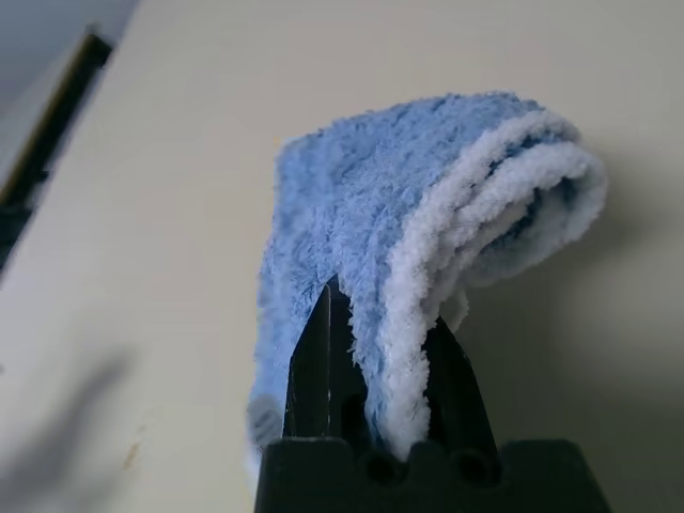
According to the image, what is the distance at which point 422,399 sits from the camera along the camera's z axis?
2.94 inches

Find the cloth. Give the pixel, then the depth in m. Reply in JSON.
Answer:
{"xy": [428, 247], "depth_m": 0.082}

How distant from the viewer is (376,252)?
0.087 meters

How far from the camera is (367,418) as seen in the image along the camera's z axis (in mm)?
76

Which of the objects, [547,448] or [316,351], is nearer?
[547,448]

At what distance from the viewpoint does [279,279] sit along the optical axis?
0.130 meters

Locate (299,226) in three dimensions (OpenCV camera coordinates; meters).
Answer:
(-0.011, -0.009, 0.128)

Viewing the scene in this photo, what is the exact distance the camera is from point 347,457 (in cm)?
5.8

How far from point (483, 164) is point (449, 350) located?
0.039 m

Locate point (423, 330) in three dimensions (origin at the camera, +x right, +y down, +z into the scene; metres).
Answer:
(0.017, 0.014, 0.080)

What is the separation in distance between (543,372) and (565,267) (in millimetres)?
41

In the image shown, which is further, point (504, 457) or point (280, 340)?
point (280, 340)

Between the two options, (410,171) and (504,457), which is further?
(410,171)

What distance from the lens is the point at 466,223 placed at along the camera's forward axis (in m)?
0.086

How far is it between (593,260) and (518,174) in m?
0.092

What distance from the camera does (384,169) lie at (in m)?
0.105

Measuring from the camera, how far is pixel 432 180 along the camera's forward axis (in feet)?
0.288

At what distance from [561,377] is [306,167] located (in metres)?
0.112
